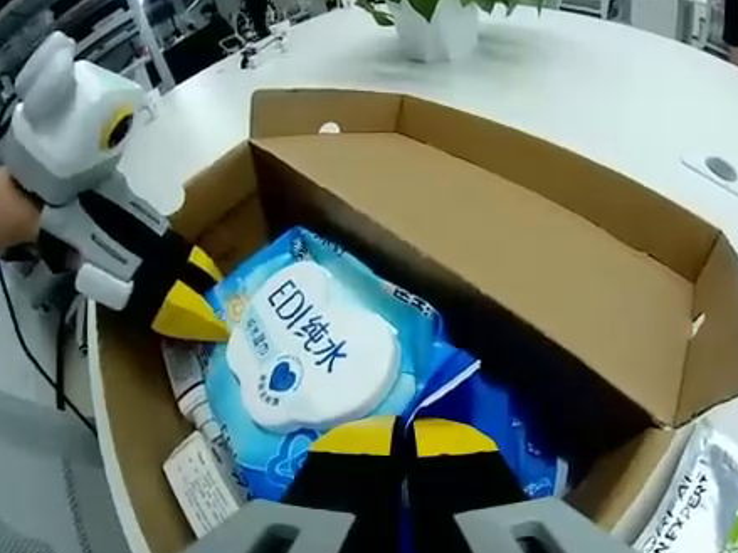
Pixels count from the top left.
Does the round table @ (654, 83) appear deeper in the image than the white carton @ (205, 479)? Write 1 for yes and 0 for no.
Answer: 1
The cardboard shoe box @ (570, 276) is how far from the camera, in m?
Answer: 0.13 meters
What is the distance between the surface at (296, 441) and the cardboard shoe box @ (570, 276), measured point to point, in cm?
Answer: 13 centimeters
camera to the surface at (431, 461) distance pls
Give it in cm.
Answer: 8 centimeters
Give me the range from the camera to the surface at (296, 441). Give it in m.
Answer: 0.13 meters
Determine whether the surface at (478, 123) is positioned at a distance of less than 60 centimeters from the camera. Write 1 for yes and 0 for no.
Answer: 1
